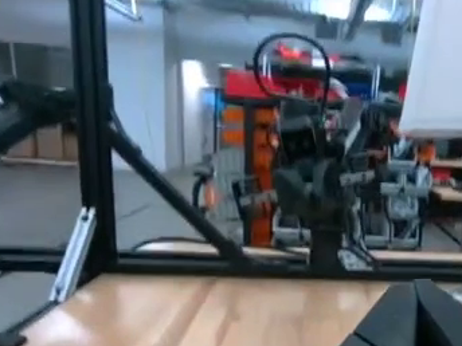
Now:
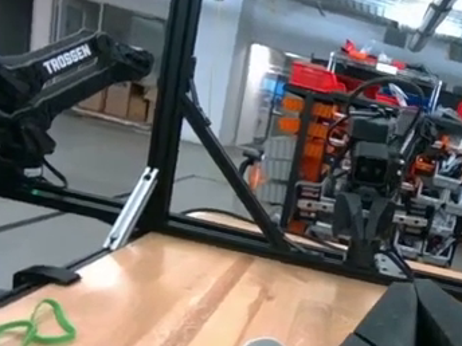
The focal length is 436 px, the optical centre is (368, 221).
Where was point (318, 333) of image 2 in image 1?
[292, 344]
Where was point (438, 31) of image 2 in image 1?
[367, 18]
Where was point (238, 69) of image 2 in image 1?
[172, 88]
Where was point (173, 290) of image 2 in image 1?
[132, 331]
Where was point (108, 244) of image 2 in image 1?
[54, 297]
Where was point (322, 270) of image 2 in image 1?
[289, 278]
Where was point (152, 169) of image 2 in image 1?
[89, 209]
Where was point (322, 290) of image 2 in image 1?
[291, 299]
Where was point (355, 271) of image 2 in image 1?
[320, 273]
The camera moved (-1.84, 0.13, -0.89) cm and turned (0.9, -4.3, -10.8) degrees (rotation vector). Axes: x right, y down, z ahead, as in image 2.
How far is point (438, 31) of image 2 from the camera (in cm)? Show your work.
Same point in image 1: (367, 18)
Lens distortion: small
Without the rotation = (367, 18) rotated by (-0.9, 4.3, 10.8) degrees = (437, 32)
Shift in x = 437 - 438 = -1 px, too small to triangulate
Depth by eye ≈ 470.1 cm
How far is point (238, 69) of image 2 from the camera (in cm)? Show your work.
Same point in image 1: (172, 88)
Lens distortion: small
Without the rotation = (172, 88) rotated by (-0.9, 4.3, 10.8) degrees = (237, 69)
Shift in x = 237 - 238 = -1 px, too small to triangulate
Depth by eye ≈ 501.3 cm
